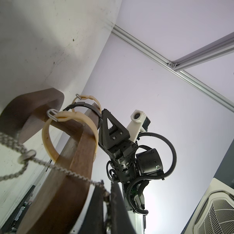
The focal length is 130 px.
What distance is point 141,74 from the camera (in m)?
0.74

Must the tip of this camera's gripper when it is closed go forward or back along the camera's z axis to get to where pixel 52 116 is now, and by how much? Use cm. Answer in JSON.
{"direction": "forward", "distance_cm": 3.3}

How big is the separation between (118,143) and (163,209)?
0.79 metres

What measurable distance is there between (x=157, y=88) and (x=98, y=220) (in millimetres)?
772

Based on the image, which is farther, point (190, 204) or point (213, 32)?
point (190, 204)

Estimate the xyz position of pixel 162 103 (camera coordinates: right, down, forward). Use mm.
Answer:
(260, -72, 783)

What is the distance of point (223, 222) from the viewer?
171.4 cm

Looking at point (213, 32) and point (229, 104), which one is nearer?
point (213, 32)

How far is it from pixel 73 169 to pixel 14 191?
296 millimetres

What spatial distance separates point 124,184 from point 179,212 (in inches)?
29.72

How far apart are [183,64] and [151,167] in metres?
0.52

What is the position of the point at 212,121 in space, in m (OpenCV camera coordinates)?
(0.581, 0.025, 0.844)

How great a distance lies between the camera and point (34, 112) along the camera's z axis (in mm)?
126

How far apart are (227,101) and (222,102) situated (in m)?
0.03

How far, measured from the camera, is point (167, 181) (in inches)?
33.13

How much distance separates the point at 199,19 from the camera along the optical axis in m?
0.43

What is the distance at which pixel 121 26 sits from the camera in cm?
65.2

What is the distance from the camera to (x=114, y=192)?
0.08m

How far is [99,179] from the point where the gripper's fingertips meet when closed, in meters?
0.75

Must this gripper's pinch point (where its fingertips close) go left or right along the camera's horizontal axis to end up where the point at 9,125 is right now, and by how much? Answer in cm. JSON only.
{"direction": "left", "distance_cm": 8.9}

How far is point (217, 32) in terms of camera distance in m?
0.45

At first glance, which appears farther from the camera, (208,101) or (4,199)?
(208,101)

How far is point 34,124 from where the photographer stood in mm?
139

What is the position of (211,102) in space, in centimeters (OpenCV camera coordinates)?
(56.5, -8.2, 82.9)

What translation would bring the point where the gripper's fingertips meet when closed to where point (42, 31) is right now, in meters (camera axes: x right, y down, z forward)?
(-0.059, -0.120, 0.015)

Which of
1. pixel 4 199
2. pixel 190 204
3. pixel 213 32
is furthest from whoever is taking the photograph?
pixel 190 204

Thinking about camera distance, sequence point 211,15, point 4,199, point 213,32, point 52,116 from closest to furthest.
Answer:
point 52,116 → point 4,199 → point 211,15 → point 213,32
